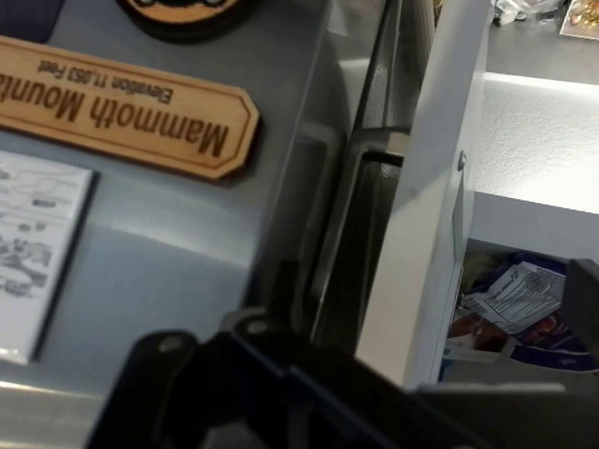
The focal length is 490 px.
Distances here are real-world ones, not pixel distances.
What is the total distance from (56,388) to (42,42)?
0.393ft

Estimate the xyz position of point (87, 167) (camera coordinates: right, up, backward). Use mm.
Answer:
(-70, 19, -168)

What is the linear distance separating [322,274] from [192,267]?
0.065m

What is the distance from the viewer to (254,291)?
0.158m

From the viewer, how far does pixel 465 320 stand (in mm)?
628

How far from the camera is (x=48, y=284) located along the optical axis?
160 mm

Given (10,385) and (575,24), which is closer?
(10,385)

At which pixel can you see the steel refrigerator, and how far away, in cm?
(176, 229), 16.0 cm

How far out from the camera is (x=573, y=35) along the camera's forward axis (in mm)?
859

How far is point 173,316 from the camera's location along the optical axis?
0.507 feet

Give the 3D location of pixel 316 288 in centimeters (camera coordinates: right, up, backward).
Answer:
(0.7, -2.7, -20.4)

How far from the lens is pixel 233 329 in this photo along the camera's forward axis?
0.381 feet

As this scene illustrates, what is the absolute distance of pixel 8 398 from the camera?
0.514ft

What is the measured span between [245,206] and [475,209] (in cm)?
44.7

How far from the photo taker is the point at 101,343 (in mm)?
156

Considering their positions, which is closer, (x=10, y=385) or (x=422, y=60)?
(x=10, y=385)

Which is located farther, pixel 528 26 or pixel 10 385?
pixel 528 26

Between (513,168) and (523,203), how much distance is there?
35.7 centimetres
